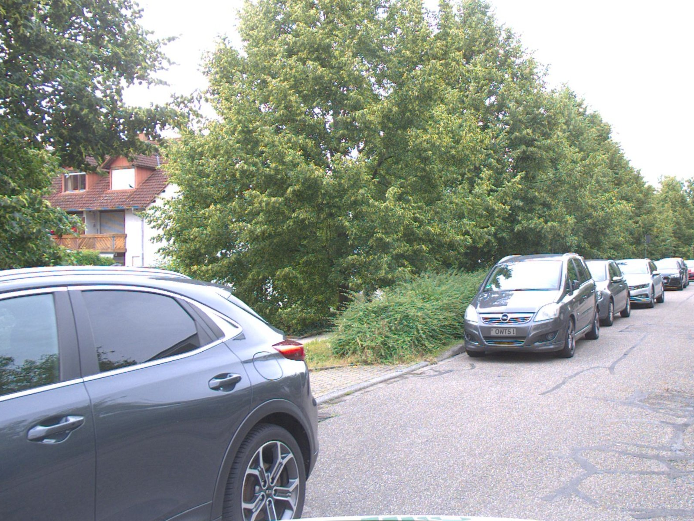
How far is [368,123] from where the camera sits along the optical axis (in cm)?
1475

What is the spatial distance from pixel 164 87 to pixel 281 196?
760 centimetres

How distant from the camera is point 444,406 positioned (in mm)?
7649

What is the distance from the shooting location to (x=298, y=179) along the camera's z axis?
14.2 metres

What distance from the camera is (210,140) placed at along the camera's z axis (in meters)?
14.6

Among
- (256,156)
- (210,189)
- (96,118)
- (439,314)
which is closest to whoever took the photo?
(96,118)

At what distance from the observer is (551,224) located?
71.6 ft

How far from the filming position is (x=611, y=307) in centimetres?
1571

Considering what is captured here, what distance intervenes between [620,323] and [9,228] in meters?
13.8

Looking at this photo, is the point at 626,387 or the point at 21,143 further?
the point at 626,387

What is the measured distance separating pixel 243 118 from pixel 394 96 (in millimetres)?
3613

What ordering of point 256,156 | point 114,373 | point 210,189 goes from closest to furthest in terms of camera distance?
point 114,373
point 256,156
point 210,189

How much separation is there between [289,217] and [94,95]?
22.9 ft

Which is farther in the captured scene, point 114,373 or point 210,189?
point 210,189

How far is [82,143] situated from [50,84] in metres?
0.75

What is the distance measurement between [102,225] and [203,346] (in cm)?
4615

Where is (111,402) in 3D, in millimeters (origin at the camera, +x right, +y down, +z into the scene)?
(-927, 531, 2807)

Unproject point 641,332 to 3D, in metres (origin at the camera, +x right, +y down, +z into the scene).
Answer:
(5.96, 1.39, 13.92)

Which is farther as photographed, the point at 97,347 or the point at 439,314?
the point at 439,314

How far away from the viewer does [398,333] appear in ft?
38.1

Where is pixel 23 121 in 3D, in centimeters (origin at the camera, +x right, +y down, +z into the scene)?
(-335, -137, 742)

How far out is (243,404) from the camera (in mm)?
3430

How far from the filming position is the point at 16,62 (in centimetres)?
825
